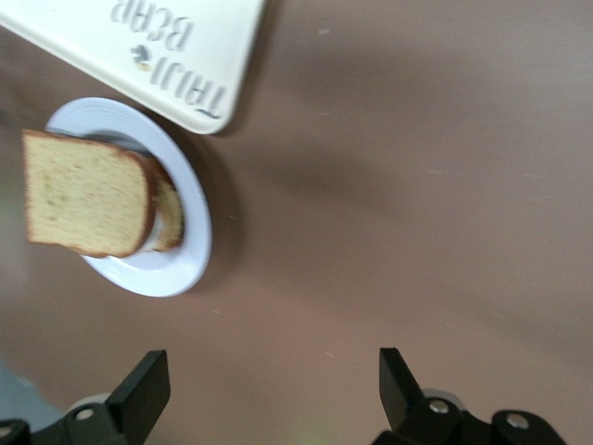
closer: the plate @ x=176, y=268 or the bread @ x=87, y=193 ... The bread.
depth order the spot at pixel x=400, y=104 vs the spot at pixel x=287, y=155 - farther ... The spot at pixel x=287, y=155.
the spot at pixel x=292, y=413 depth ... 17.8 inches.
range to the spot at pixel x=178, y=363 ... 19.8 inches.
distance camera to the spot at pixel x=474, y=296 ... 11.9 inches.
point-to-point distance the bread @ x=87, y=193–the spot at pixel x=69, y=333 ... 14.7 inches.
